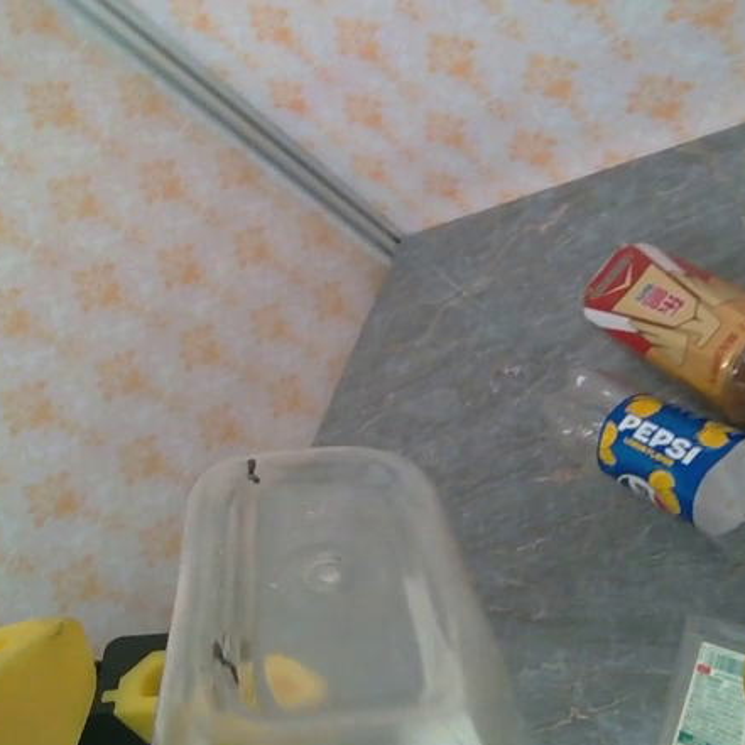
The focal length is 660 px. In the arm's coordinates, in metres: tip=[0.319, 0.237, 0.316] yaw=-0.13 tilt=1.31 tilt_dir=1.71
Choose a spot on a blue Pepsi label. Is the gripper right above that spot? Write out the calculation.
Blue Pepsi label: at (688, 462)
Spot straight below the gripper: right of the picture
Offset right in the picture ~ -0.029 m
Offset up in the picture ~ 0.176 m
Picture right, in the arm's axes = (cos(yaw), sin(yaw)) = (cos(-0.13), sin(-0.13)) = (0.992, -0.130)
Picture up, in the arm's axes = (-sin(yaw), cos(yaw)) = (0.130, 0.992)
Move = offset right * picture right + offset up * picture up = -0.029 * (0.992, -0.130) + 0.176 * (0.130, 0.992) = (-0.006, 0.178) m
New position = tip + move = (0.319, 0.237) + (-0.006, 0.178) = (0.313, 0.415) m
Distance to move = sqrt((-0.006)**2 + 0.178**2) = 0.178 m
Lined up (within 0.02 m)? 0.178 >= 0.02, so no
